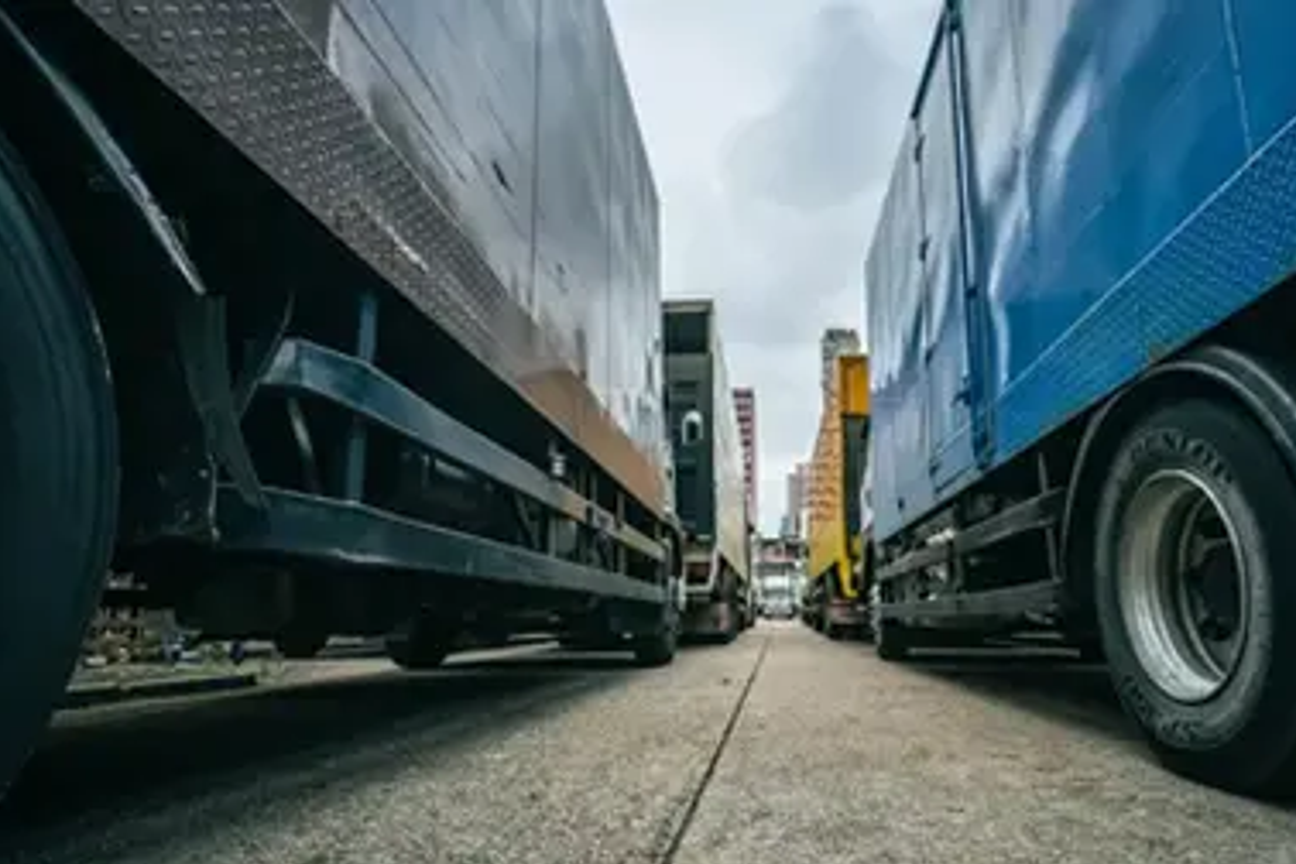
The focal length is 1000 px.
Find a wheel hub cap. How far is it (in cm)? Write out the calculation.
Location: (1184, 584)
Endpoints: (1170, 471), (1194, 701)
Span in pixels = sqrt((1194 - 1170)^2 + (701 - 471)^2) = 231 px
Real span: about 55.9 cm
Distance = focal length * real span / span in pixels = 1000 * 55.9 / 231 = 242.0 cm
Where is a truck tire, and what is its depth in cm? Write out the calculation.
Location: (1215, 601)
Endpoints: (1174, 406), (1260, 793)
Span in pixels = sqrt((1260 - 1174)^2 + (793 - 406)^2) = 396 px
Real span: about 87.5 cm
Distance = focal length * real span / span in pixels = 1000 * 87.5 / 396 = 221.0 cm
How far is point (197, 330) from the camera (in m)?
1.75
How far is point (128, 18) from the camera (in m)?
1.60
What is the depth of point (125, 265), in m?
1.69
